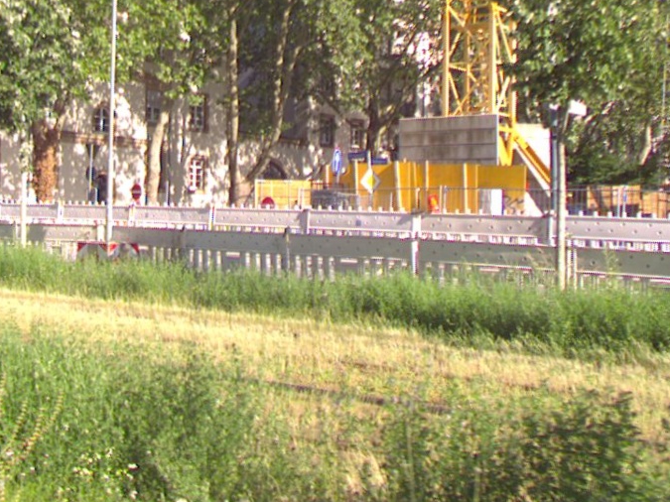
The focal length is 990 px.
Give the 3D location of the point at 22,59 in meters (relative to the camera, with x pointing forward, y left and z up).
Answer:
(17.63, 5.80, 3.45)

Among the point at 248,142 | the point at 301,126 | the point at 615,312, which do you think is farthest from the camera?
the point at 301,126

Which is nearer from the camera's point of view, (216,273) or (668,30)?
(668,30)

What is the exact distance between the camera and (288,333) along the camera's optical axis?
453 inches

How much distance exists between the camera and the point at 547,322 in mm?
11267

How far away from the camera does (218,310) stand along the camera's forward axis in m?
13.4

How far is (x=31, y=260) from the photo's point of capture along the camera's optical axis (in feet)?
53.1

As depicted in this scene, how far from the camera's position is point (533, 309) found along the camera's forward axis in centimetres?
1132

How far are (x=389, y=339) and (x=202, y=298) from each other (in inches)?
120

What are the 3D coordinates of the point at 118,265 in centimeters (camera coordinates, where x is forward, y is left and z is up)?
(1539, 341, -24)

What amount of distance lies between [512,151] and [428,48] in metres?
22.8

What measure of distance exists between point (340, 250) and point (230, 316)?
3.06 metres

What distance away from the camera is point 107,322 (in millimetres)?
11844

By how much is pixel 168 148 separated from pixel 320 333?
125ft

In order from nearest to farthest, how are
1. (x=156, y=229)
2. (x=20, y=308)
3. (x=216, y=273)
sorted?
(x=20, y=308) → (x=216, y=273) → (x=156, y=229)

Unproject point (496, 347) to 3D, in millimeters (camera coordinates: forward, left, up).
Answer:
(11244, -1665, -984)

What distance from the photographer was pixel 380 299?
41.5 ft

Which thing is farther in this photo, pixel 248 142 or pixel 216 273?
pixel 248 142

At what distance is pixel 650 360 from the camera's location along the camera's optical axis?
34.5 feet

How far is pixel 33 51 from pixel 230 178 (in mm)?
27358

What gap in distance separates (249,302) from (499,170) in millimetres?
21693

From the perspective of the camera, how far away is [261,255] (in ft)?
52.9

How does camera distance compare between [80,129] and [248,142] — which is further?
[248,142]
